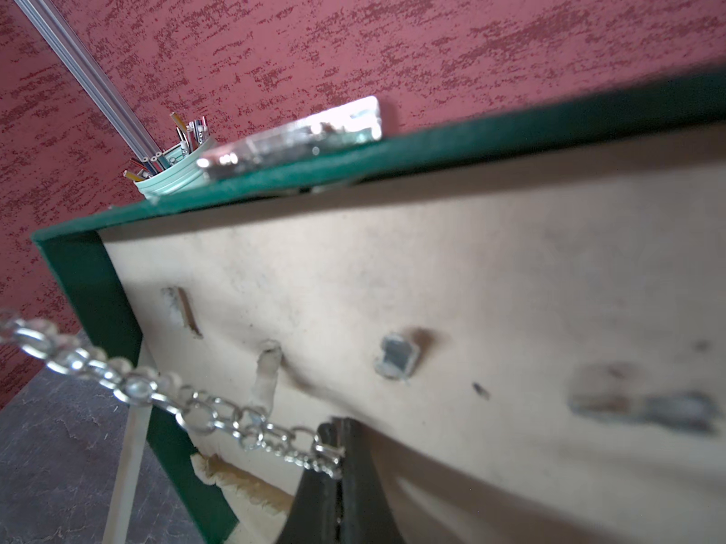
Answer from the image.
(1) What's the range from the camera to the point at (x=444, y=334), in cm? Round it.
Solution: 7 centimetres
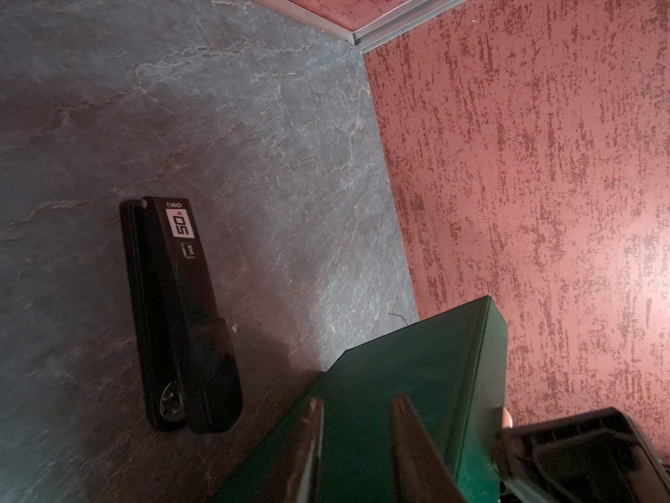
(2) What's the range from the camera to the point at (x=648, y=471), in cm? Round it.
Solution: 11 centimetres
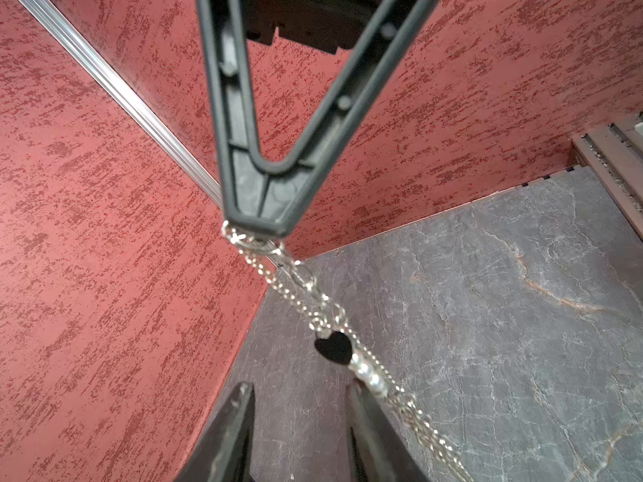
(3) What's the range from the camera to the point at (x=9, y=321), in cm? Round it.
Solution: 40 centimetres
